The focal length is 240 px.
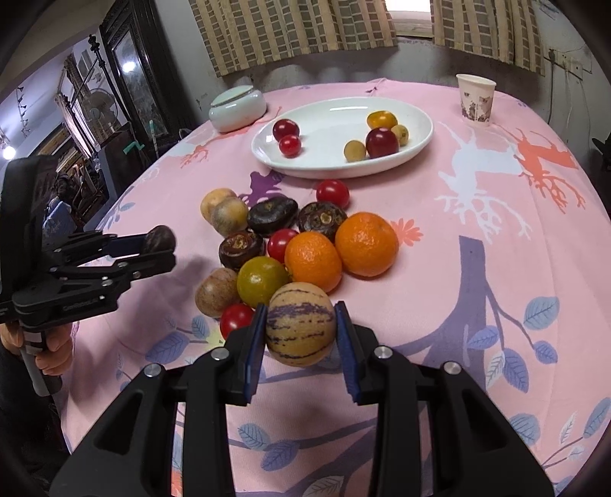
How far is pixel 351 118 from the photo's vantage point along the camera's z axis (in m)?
0.343

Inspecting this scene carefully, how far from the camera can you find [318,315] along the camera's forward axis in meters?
0.098

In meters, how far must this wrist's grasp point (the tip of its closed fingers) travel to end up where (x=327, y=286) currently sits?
0.032

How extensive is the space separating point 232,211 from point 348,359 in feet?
0.615

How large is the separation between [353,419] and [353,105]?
0.435 m

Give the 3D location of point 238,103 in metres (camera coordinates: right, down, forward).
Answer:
(-0.141, -0.318, 0.426)

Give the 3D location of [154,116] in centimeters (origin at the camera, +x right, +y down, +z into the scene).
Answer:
(-99.4, -89.7, 115.6)

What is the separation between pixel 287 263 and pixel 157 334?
0.490 feet

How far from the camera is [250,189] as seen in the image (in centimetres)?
28.2

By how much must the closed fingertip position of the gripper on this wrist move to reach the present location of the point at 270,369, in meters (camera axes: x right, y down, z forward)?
(-0.023, 0.046, 0.017)

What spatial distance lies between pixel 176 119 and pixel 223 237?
1440 millimetres

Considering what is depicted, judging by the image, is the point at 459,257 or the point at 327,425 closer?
the point at 327,425

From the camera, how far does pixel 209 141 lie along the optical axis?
18.73 inches

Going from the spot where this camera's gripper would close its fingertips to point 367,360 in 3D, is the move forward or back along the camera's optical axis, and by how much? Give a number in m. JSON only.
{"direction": "back", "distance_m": 0.056}

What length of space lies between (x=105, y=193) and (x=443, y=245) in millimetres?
2536

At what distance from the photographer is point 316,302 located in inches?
4.03

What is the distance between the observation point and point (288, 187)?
270mm

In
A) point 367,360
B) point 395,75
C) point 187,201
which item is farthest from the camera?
point 395,75

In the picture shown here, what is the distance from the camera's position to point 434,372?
0.067 m

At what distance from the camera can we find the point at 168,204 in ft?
1.081

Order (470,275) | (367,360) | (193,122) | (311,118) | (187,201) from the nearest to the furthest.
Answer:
(367,360) < (470,275) < (187,201) < (311,118) < (193,122)

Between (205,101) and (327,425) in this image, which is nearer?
(327,425)

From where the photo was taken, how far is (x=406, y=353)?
0.131 meters

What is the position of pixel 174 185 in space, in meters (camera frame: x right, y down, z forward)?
(-0.229, -0.115, 0.365)

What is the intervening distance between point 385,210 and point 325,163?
0.110 meters

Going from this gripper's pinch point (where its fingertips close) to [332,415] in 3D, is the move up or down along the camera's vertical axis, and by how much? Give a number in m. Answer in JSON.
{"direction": "down", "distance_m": 0.066}

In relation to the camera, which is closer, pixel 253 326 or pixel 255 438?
pixel 253 326
